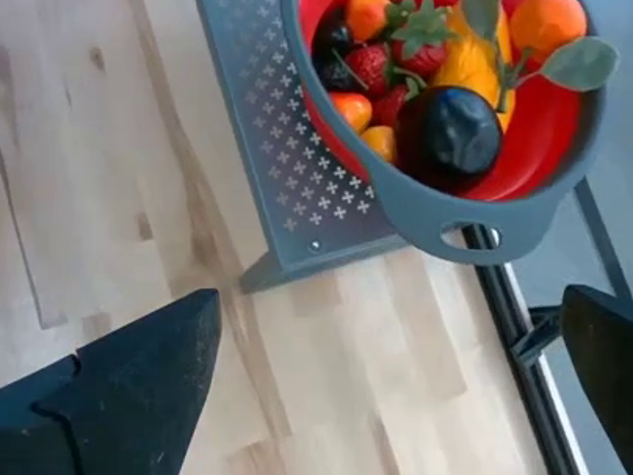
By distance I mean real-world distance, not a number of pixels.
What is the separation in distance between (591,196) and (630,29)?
2.679 feet

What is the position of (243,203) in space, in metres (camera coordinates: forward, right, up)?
(0.431, -0.059, 0.029)

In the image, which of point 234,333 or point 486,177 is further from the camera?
point 234,333

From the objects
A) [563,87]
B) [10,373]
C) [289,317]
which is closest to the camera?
[563,87]

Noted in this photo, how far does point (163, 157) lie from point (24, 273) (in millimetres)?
130

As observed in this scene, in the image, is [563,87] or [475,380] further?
[475,380]

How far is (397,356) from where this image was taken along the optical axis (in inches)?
17.42

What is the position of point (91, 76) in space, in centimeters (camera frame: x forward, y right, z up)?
(41.6, -17.7, 12.8)

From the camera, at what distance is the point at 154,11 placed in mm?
444

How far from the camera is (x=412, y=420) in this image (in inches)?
17.08

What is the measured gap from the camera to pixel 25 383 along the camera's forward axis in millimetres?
70

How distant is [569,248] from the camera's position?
160.7cm

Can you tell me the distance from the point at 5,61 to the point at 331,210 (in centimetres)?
28.5

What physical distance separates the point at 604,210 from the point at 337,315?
1.602 meters

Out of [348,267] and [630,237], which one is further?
[630,237]

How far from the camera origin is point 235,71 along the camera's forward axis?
1.004 feet

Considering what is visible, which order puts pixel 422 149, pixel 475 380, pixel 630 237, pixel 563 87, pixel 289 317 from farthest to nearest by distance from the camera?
pixel 630 237, pixel 475 380, pixel 289 317, pixel 563 87, pixel 422 149

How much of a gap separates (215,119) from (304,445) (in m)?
0.275

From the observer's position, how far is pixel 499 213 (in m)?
0.242

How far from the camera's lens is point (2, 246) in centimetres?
37.3

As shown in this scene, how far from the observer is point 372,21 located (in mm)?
307

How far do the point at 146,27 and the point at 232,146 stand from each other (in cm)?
12.3

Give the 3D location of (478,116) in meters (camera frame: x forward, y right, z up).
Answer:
(0.250, 0.082, 0.061)
